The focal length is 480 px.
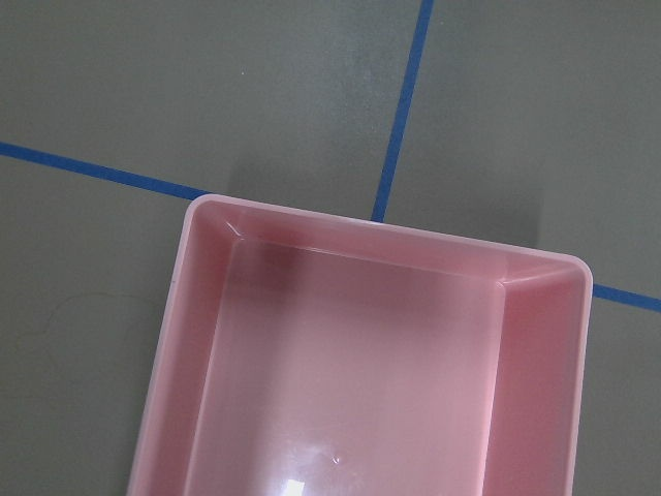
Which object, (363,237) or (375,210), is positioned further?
(375,210)

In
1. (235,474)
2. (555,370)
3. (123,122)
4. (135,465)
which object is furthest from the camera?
(123,122)

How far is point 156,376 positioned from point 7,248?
204mm

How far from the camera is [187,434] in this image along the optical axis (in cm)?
34.1

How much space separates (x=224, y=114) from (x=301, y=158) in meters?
0.073

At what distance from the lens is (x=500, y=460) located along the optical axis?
0.345 metres

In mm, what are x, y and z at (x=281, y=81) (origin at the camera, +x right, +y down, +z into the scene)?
(-42, -138, 399)

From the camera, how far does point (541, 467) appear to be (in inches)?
11.60

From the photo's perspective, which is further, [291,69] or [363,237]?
[291,69]

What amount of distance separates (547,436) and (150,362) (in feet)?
0.935

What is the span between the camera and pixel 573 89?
407 mm

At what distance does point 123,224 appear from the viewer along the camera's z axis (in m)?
0.381

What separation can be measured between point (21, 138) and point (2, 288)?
0.398 ft

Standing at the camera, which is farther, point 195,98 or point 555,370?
point 195,98

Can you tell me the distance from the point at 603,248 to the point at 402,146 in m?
0.185

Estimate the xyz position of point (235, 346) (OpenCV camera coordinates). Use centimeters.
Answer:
(-7.4, 7.7, 36.9)

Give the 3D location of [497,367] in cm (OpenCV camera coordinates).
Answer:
(13.0, 9.5, 37.4)

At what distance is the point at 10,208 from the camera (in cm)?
37.9

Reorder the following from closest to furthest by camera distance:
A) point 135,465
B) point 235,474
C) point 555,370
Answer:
point 135,465
point 555,370
point 235,474

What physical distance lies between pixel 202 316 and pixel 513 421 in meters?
0.231

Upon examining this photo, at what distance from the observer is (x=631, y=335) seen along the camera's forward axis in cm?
38.4

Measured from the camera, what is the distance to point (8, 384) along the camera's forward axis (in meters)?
0.364

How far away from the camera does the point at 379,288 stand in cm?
37.8
